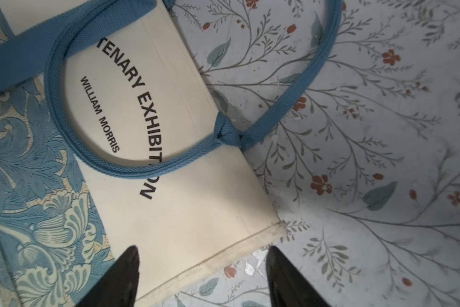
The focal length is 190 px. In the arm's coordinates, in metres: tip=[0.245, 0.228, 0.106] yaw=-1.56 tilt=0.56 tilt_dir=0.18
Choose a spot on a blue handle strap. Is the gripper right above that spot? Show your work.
Blue handle strap: at (41, 47)
Going straight down, the gripper lands at: (215, 213)
Offset right in the image ≈ -0.167 m
Offset up in the image ≈ 0.147 m
Image right, in the arm's axes = (cos(yaw), sin(yaw)) = (cos(-1.56), sin(-1.56)) = (0.011, -1.000)
Image up, in the arm's axes = (-sin(yaw), cos(yaw)) = (1.000, 0.011)
Move = offset right × image right + offset up × image up = -0.167 × (0.011, -1.000) + 0.147 × (1.000, 0.011) = (0.145, 0.169) m
Target = tip + move = (0.245, 0.228) + (0.145, 0.169) = (0.390, 0.397) m
Distance to move = √(0.145² + 0.169²) = 0.223 m
Lined up (within 0.02 m)? 0.223 ≥ 0.02, so no
